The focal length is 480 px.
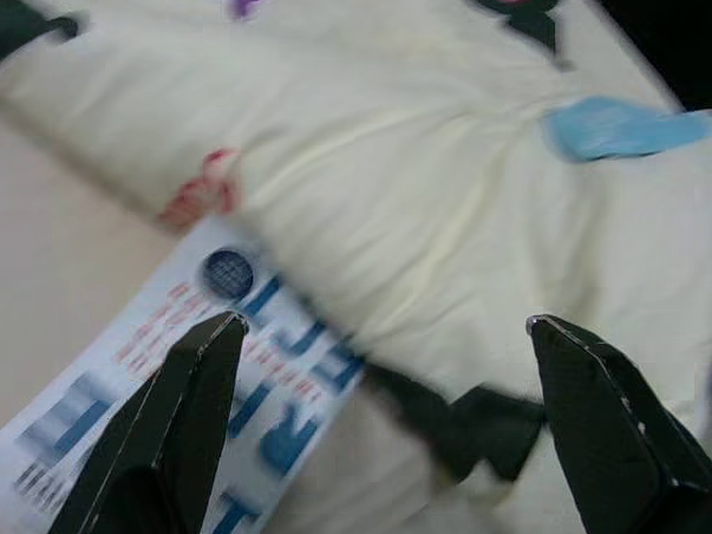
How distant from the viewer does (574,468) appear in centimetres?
8.9

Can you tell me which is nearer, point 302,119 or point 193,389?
point 193,389

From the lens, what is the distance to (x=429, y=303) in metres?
0.265

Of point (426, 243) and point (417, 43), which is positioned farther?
point (417, 43)

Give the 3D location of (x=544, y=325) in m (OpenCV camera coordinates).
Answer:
(0.043, 0.013, 0.108)

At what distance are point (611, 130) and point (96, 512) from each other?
0.334m

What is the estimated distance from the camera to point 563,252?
268 mm

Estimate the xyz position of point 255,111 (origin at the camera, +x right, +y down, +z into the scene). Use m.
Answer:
(-0.059, -0.091, 0.279)

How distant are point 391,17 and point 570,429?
42.3cm

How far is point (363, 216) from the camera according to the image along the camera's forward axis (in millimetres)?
269

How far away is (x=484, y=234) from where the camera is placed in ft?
0.888

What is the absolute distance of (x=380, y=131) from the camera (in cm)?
27.9

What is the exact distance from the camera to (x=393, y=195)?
27.1 cm

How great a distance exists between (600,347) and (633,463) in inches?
0.86

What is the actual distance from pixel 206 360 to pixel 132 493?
0.025m

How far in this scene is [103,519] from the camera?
6.4 cm

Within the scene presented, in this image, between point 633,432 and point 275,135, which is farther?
point 275,135
